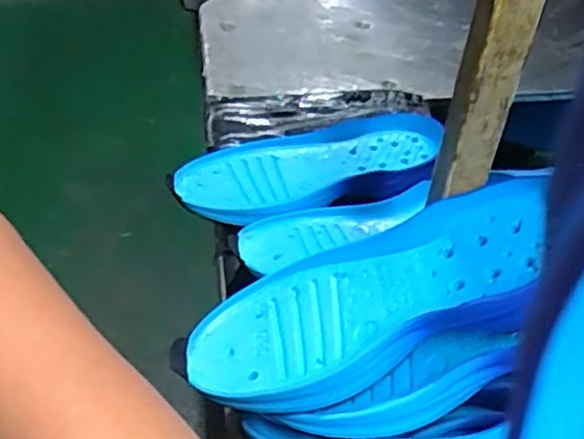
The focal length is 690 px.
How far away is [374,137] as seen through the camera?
642 mm

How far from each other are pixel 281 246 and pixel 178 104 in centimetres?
132.4

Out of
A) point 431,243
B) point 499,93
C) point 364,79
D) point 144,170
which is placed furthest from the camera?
point 144,170

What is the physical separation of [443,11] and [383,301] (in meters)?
0.586

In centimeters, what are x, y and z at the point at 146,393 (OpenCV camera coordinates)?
(-5.6, 6.7, 26.9)

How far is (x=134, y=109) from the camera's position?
5.784 ft

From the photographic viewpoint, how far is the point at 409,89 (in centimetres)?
75.1

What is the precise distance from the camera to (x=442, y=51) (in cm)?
82.5

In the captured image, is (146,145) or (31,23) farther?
(31,23)

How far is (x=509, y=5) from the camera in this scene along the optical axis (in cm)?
32.7

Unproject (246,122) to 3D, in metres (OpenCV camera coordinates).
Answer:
(-0.045, -0.097, 0.691)

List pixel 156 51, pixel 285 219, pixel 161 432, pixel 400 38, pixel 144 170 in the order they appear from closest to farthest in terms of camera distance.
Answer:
pixel 161 432 < pixel 285 219 < pixel 400 38 < pixel 144 170 < pixel 156 51

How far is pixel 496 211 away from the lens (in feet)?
1.309

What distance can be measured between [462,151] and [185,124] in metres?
1.364

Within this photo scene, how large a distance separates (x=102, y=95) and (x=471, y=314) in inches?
66.26

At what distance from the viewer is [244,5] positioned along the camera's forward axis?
85.7cm

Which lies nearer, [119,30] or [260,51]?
[260,51]

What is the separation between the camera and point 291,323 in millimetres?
430

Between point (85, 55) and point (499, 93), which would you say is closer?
point (499, 93)

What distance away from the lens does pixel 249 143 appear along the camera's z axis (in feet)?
2.117

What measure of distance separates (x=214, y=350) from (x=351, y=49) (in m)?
0.494

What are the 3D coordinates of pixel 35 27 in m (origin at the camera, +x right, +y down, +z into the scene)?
(-0.777, -0.580, 2.112)

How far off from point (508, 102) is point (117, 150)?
1.486 meters
